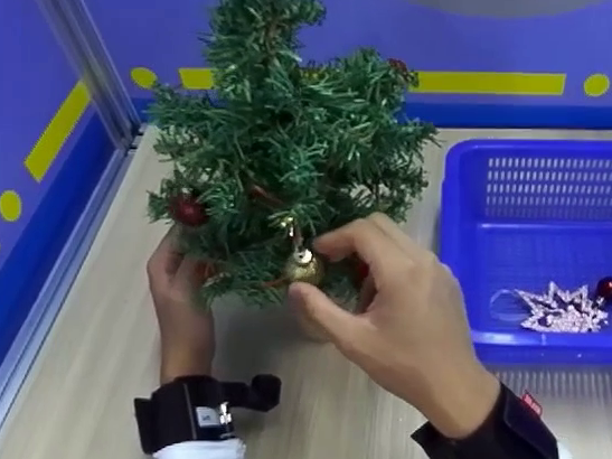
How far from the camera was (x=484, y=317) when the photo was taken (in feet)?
2.01

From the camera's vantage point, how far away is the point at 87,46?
0.86 metres

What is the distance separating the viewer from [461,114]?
83.0 centimetres

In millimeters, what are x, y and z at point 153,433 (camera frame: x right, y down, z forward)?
(-122, 169, 518)

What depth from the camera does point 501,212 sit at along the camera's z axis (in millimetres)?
683

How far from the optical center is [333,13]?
2.553 feet

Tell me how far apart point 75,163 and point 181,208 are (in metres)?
0.46

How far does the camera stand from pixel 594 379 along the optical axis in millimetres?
548

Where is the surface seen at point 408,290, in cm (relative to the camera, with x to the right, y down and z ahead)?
(6.3, 3.7, 36.0)

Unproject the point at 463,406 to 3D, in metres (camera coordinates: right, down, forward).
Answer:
(0.097, 0.111, 0.355)

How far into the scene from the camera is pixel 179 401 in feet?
1.70

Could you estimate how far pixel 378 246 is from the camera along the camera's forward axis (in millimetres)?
373

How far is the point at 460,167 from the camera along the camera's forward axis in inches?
25.32

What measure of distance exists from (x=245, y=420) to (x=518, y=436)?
315 mm

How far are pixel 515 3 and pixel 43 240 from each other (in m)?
0.66
